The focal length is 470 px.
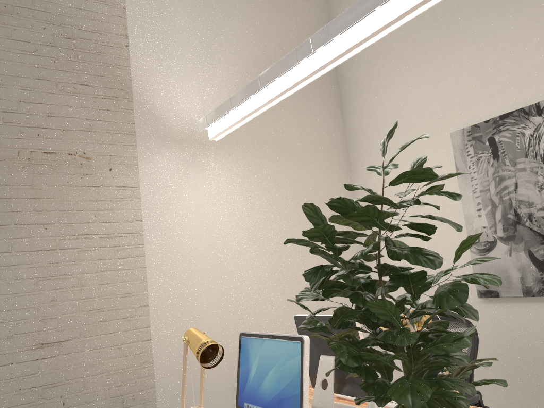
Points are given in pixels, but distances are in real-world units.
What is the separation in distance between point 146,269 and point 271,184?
4.00 ft

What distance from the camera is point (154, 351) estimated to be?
3.01m

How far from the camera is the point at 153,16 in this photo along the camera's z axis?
3.43 m

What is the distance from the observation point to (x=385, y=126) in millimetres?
3953

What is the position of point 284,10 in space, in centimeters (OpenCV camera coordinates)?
(11, -178, 418)

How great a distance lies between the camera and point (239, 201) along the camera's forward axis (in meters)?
3.57

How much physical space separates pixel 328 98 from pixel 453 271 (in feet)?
6.20

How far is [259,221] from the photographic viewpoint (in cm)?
364

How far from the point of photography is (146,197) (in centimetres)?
316

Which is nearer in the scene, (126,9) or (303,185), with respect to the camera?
(126,9)

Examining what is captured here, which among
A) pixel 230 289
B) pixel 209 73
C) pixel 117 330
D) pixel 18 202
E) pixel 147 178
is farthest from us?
pixel 209 73

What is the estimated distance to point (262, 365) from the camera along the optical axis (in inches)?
76.4

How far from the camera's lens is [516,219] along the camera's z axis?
3017 millimetres

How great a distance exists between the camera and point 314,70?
224 cm

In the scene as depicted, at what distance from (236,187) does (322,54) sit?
1570mm

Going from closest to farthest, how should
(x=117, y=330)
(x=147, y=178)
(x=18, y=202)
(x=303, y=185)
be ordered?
1. (x=18, y=202)
2. (x=117, y=330)
3. (x=147, y=178)
4. (x=303, y=185)

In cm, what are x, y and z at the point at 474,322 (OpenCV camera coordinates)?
(143, 79, 332)

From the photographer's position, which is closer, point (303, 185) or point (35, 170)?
point (35, 170)

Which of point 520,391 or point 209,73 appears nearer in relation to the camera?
point 520,391

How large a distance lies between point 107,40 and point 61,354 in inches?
80.5

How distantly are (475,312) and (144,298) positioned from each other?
238cm

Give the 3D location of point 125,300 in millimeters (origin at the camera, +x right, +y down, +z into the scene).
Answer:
(-921, 564, 2963)

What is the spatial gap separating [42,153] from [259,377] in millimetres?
1909
